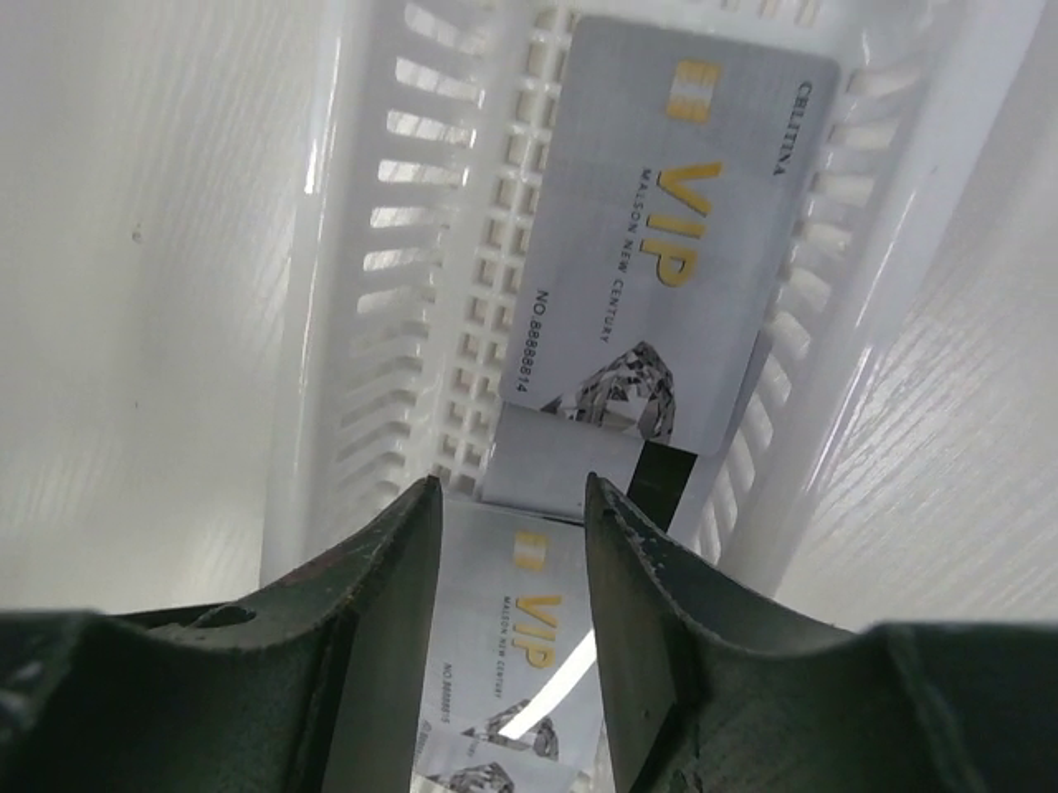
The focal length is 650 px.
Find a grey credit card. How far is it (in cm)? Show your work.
Position in the image: (685, 144)
Edge pixels: (613, 430), (711, 39)
Apparent size = sqrt((711 - 613)^2 + (430 - 39)^2) = 403 px
Actual size ≈ 8.6 cm
Distance = focal length * actual size / apparent size = 650 * 8.6 / 403 = 13.9 cm
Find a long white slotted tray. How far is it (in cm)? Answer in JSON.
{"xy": [435, 108], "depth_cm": 15.0}
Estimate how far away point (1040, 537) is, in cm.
14.5
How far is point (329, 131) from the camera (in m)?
0.158
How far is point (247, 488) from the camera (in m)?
0.203
